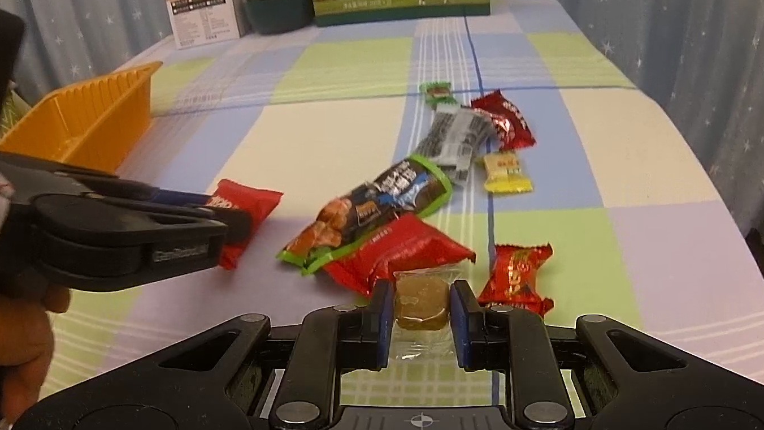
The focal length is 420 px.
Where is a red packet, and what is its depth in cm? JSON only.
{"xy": [404, 243], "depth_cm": 20.7}
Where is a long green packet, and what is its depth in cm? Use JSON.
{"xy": [414, 184], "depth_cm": 26.2}
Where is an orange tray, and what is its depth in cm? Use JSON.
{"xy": [106, 117], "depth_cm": 29.7}
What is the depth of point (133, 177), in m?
0.329
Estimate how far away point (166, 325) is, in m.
0.203
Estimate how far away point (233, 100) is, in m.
0.427
